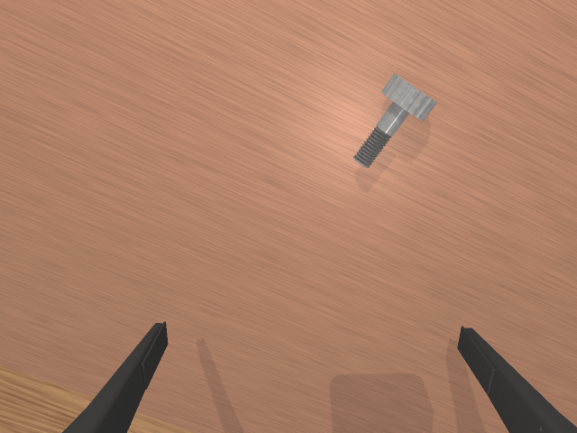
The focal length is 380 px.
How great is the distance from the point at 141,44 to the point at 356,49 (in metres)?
0.06

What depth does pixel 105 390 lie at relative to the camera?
0.321ft

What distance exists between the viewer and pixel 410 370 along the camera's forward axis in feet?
0.54

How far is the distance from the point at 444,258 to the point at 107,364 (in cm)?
15.3

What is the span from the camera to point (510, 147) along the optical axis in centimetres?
11.9

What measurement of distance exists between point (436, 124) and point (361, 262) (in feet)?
0.18

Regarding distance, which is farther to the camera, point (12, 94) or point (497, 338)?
point (497, 338)

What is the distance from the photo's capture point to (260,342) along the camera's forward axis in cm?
16.3

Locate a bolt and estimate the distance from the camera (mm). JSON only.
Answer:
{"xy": [394, 116], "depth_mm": 107}

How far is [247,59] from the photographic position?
0.368ft

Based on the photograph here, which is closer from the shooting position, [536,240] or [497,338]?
[536,240]

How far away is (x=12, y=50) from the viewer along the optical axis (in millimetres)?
116

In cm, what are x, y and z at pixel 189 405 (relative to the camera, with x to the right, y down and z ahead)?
(-4.7, 9.1, 18.4)

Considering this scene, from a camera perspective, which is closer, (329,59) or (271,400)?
(329,59)

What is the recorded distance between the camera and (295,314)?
0.507 ft

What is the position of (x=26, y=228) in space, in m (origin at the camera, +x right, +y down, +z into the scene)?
(-0.099, 0.005, 0.144)

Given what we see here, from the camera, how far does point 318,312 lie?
0.15 metres

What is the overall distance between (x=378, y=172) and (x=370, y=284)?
0.04m
